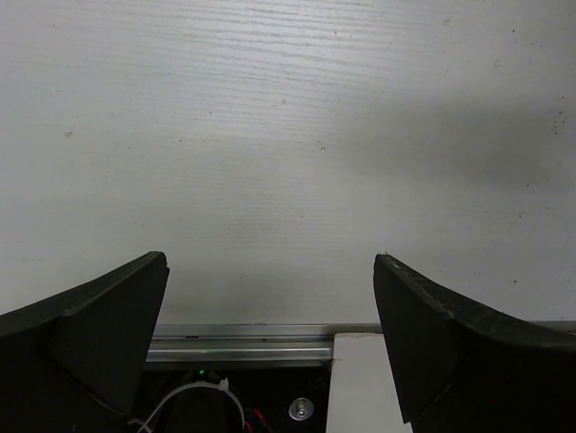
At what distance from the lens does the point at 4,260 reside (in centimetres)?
24.8

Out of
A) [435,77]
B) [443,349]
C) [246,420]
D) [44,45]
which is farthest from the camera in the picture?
[246,420]

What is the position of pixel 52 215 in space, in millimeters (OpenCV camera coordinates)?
(-158, -1, 247)

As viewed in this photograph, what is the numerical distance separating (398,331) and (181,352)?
0.207 meters

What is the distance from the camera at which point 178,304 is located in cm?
27.1

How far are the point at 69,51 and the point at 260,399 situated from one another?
10.93 inches

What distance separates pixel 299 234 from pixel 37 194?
17.9 centimetres

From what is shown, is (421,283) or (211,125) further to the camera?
(211,125)

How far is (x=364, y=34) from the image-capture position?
254 millimetres

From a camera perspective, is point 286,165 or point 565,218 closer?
point 286,165

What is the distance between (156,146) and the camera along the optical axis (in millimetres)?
248

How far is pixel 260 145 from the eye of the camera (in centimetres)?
25.8

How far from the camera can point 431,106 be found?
27.0cm

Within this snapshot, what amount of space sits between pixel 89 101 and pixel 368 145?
0.621 ft

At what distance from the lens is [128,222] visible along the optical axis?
255 millimetres

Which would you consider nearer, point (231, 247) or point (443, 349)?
point (443, 349)

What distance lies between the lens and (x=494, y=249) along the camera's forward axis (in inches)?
11.80

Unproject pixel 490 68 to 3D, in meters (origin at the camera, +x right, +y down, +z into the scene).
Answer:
(0.147, -0.107, 0.272)

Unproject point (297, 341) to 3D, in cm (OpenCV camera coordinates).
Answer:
(0.7, 9.8, 29.1)

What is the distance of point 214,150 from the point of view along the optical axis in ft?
0.834

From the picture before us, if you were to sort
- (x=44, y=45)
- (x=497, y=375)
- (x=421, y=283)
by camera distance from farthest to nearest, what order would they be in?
(x=44, y=45), (x=421, y=283), (x=497, y=375)

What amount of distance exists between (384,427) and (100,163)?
0.985 ft

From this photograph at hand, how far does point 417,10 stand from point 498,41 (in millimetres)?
65
